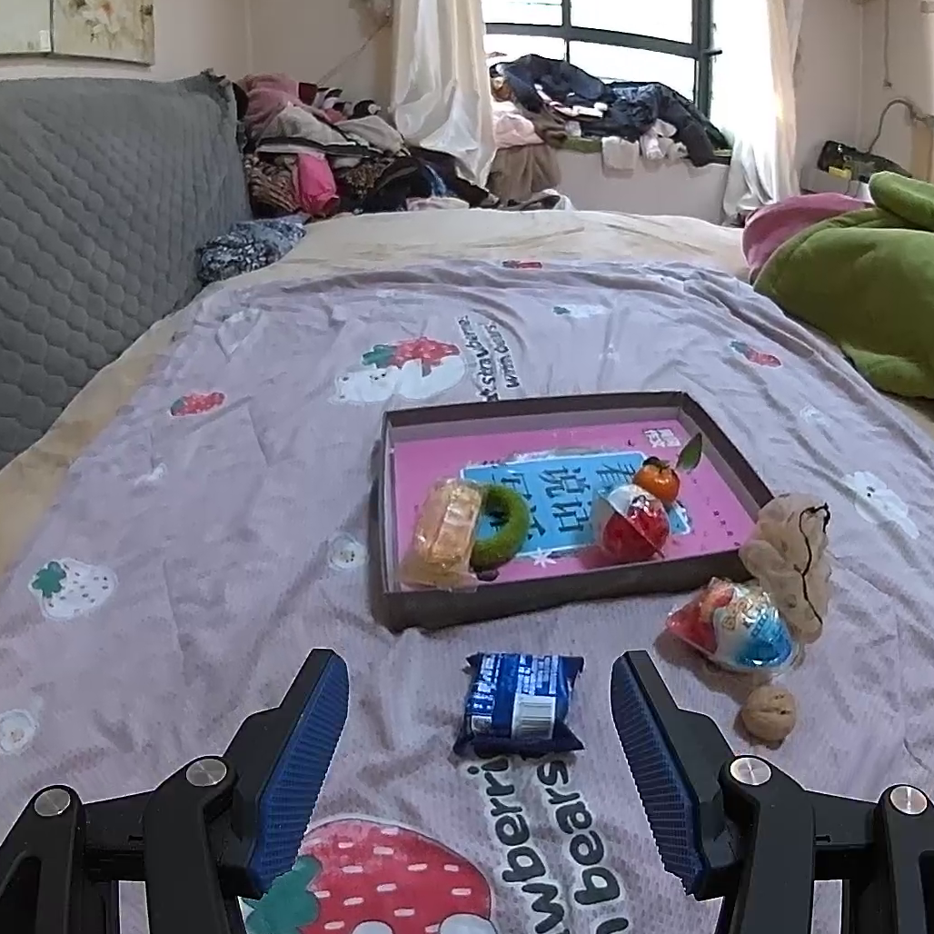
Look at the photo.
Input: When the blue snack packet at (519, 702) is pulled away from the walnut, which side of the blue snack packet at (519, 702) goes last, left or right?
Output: right
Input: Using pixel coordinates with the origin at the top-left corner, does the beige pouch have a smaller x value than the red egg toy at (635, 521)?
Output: no
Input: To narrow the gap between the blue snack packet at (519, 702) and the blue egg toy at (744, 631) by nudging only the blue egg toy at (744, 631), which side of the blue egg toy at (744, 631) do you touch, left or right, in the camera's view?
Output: right
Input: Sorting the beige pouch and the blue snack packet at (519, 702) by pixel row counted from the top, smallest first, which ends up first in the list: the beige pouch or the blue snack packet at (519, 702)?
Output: the beige pouch
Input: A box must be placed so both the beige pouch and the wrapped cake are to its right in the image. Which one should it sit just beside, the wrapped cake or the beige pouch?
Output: the wrapped cake
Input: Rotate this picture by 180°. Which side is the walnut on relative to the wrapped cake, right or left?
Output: left
